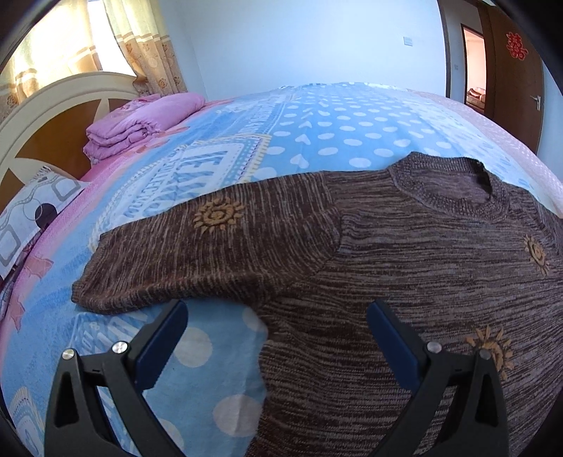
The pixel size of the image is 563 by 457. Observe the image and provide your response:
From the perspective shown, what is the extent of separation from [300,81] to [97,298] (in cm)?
210.3

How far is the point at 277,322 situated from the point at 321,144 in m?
0.29

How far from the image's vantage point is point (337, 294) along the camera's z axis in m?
0.13

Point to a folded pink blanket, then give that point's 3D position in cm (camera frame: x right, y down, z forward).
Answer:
(141, 123), at (-50.8, -44.0, 61.5)

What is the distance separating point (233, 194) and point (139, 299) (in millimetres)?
151

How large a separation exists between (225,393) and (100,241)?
0.27m

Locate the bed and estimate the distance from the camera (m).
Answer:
(317, 130), 0.361 m

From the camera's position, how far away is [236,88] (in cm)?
170.2

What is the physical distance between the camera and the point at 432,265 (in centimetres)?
13.2

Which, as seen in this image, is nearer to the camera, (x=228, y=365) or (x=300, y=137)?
(x=228, y=365)

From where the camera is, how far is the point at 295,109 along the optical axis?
0.49m

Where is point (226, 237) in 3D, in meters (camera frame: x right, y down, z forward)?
(-0.044, -0.002, 0.189)

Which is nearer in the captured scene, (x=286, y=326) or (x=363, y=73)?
(x=286, y=326)

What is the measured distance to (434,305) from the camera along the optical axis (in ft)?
0.37

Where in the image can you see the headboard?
[46,116]

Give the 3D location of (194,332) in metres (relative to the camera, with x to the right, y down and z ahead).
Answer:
(-0.056, 0.065, 0.133)

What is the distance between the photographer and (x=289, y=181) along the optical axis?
0.24m

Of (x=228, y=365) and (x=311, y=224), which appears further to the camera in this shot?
(x=311, y=224)

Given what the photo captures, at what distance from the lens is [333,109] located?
0.46 m

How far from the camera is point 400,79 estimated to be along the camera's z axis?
1.30 meters
